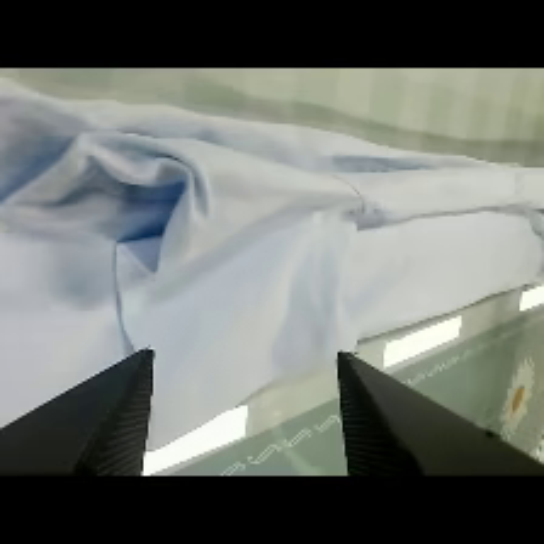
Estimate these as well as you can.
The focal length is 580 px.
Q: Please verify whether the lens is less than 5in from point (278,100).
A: no
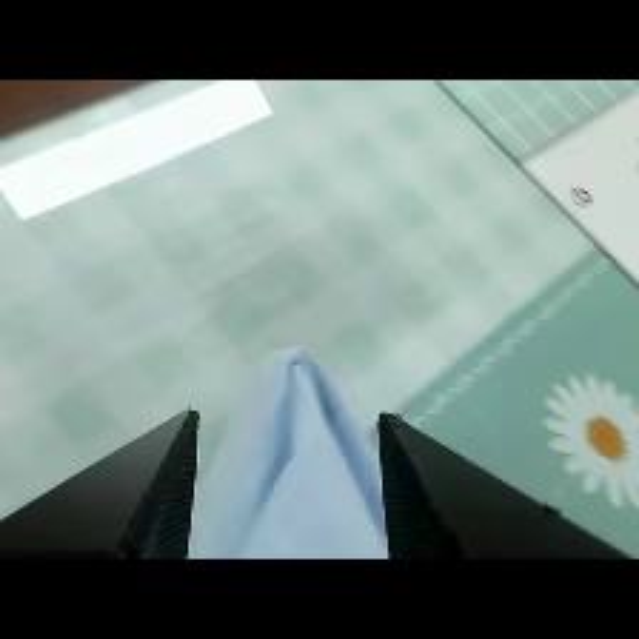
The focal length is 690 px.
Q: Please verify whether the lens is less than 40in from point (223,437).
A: yes
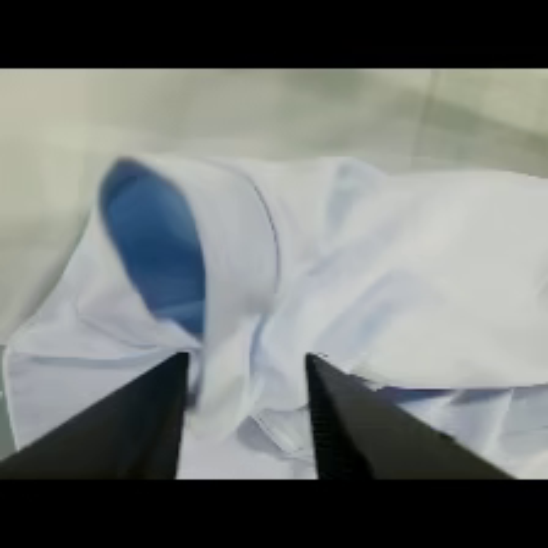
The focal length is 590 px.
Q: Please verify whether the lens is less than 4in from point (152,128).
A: no
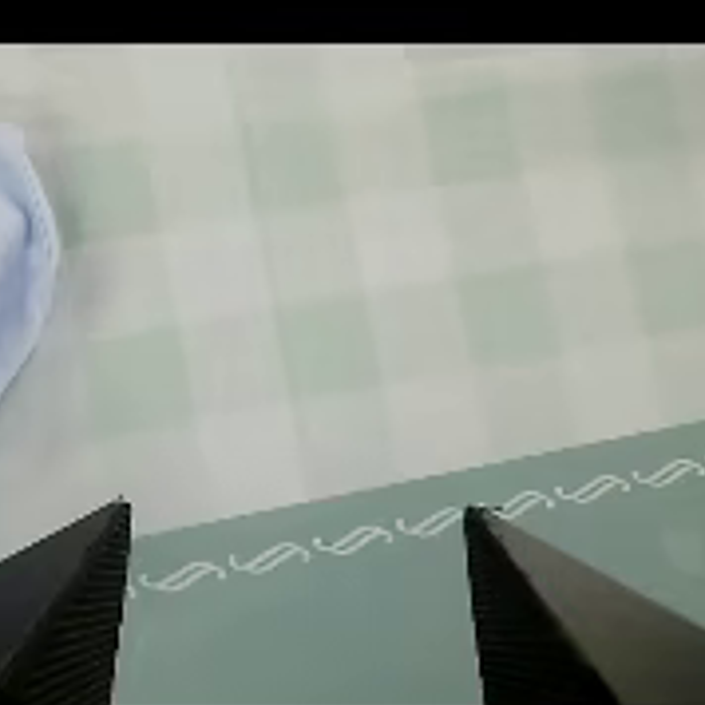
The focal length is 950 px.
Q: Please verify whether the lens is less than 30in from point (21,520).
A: yes
